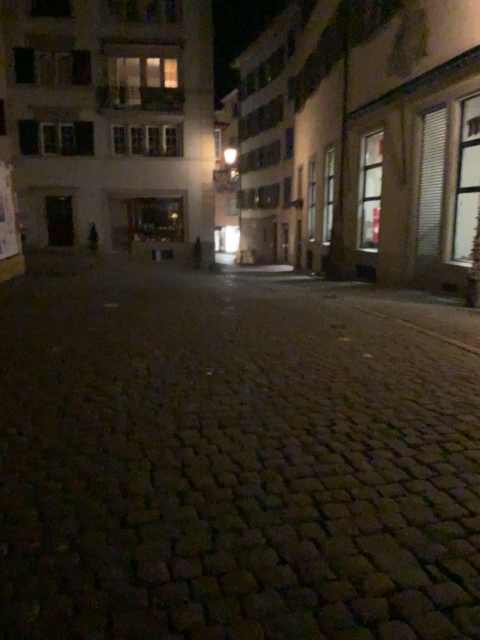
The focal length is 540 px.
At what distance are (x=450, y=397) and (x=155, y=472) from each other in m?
2.51

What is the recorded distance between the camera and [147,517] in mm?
2426

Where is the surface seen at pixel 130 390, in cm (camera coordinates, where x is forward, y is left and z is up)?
(418, 85, -60)

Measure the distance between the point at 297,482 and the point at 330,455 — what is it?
0.41 metres

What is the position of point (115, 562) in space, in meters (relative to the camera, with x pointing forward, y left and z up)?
(2.09, 0.48, -0.97)

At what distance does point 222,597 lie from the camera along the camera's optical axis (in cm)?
193

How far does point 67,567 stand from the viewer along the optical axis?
2.06m

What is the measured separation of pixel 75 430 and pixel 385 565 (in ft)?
6.85

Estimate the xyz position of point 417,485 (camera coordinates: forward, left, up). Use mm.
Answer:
(2758, -920, -887)

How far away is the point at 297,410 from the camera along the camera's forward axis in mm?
3875

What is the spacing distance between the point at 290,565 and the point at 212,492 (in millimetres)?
667

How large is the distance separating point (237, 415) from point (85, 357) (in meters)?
1.87

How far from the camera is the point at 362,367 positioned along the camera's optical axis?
489cm

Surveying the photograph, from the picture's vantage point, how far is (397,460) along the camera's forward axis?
3.08 metres

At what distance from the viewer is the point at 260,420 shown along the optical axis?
12.0 feet

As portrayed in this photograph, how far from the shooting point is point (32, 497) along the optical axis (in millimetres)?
2598

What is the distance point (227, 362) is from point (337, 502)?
2.51m

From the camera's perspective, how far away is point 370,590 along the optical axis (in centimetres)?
198
